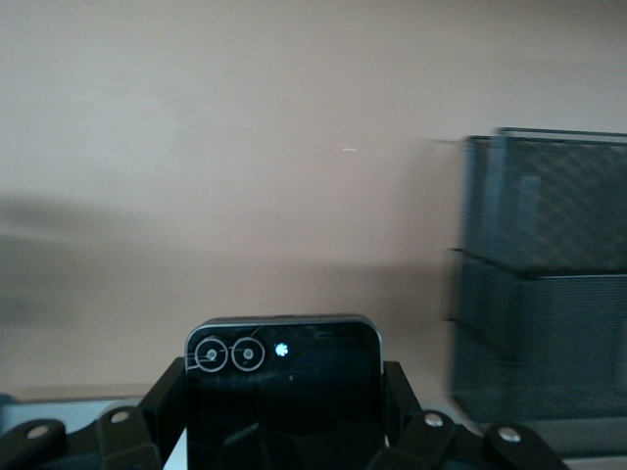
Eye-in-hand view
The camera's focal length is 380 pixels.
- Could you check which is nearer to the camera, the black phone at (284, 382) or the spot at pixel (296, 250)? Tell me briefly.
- The black phone at (284, 382).
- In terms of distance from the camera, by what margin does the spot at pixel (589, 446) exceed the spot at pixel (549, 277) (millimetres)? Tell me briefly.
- 58 millimetres, approximately.
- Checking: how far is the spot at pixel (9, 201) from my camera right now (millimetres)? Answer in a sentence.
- It's about 402 millimetres away.
